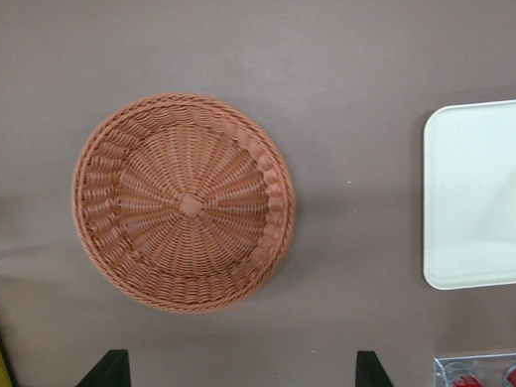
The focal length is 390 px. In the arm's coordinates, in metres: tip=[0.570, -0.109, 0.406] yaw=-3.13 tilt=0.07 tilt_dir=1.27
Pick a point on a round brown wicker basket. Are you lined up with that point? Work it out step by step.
Round brown wicker basket: pixel (186, 200)
Where the gripper would land: (269, 208)
Error right in the picture ≈ -0.117 m
Error up in the picture ≈ 0.011 m
Picture right, in the arm's axes = (cos(yaw), sin(yaw)) = (cos(-3.13), sin(-3.13)) = (-1.000, -0.012)
Picture up, in the arm's axes = (-sin(yaw), cos(yaw)) = (0.012, -1.000)
Move = error right × picture right + error up × picture up = -0.117 × (-1.000, -0.012) + 0.011 × (0.012, -1.000) = (0.117, -0.010) m
New position = tip + move = (0.570, -0.109) + (0.117, -0.010) = (0.687, -0.119) m
Distance to move = √(0.117² + (-0.010)²) = 0.117 m
Lined up (within 0.02 m)? 0.117 ≥ 0.02, so no
